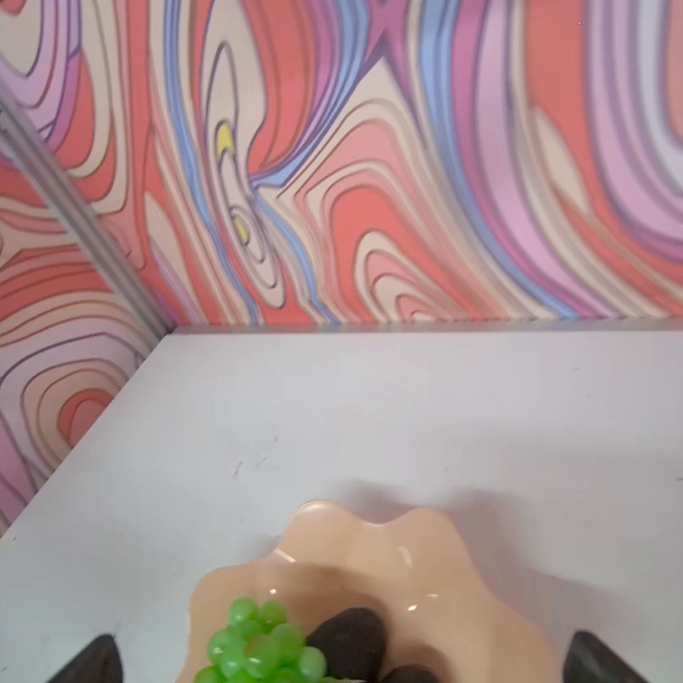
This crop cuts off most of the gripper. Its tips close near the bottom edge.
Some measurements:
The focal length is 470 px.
does the fruit bowl at column 417, row 527 fall within 40 centimeters of gripper tips
A: Yes
B: No
A
